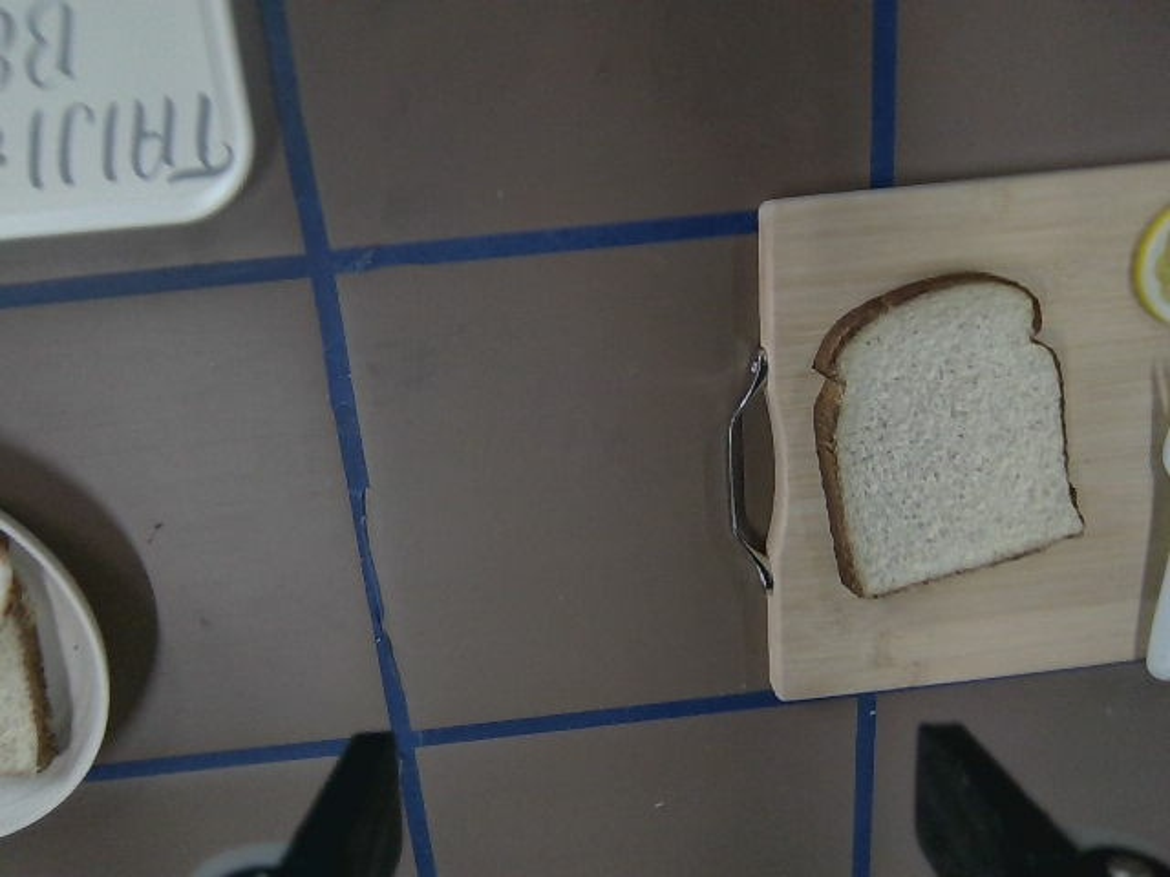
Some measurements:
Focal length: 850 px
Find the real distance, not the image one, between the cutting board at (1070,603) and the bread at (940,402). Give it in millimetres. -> approximately 129 millimetres
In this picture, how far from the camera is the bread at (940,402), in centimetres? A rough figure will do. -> approximately 37 centimetres
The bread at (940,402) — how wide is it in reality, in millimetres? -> approximately 110 millimetres
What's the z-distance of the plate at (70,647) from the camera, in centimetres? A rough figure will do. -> approximately 40 centimetres
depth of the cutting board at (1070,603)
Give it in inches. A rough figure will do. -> approximately 16 inches
